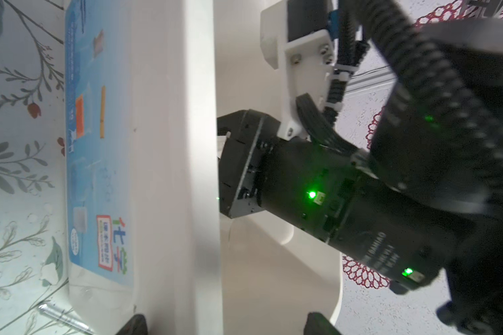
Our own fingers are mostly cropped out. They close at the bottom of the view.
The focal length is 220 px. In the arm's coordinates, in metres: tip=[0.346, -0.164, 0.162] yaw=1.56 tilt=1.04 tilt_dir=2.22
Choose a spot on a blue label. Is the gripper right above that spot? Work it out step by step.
Blue label: at (96, 20)
Where the gripper would land: (74, 274)
Error right in the image ≈ -0.027 m, ignoring height (the point only appears right of the landing spot because of the viewpoint)
Error up in the image ≈ 0.152 m
Image right, in the arm's axes = (cos(yaw), sin(yaw)) = (cos(1.56), sin(1.56)) = (0.011, 1.000)
Image up, in the arm's axes = (-sin(yaw), cos(yaw)) = (-1.000, 0.011)
Move = error right * image right + error up * image up = -0.027 * (0.011, 1.000) + 0.152 * (-1.000, 0.011) = (-0.152, -0.025) m
Target = tip + move = (0.346, -0.164) + (-0.152, -0.025) = (0.194, -0.189) m
Distance to move = sqrt((-0.152)^2 + (-0.025)^2) = 0.154 m
Lined up (within 0.02 m)? 0.154 >= 0.02, so no
